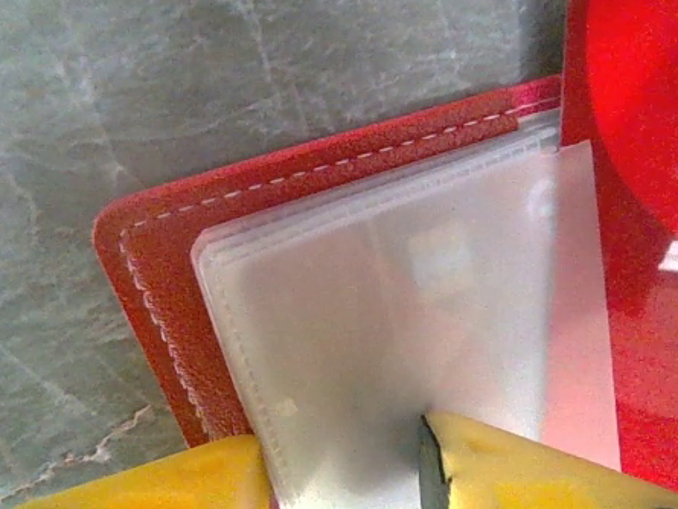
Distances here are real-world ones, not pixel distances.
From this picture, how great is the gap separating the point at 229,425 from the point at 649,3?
8.1cm

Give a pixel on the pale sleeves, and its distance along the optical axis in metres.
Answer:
[387, 299], 0.083 metres

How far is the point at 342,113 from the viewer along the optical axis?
7.9 centimetres

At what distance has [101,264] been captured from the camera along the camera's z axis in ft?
0.268

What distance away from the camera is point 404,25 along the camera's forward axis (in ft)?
0.246

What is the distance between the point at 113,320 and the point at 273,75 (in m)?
0.042

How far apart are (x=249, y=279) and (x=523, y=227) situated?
0.127 ft

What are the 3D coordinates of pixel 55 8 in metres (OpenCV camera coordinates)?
(-0.033, -0.028, 0.067)

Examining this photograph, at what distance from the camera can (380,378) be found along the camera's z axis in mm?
87

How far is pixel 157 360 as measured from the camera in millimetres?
88

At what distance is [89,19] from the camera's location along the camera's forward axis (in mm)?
68

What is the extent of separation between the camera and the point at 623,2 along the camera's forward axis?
73 mm

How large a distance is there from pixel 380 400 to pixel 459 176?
0.112ft

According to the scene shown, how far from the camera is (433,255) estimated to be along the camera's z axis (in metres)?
0.082

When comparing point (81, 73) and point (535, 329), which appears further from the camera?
point (535, 329)

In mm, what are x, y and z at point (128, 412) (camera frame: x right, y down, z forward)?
(-32, 24, 93)
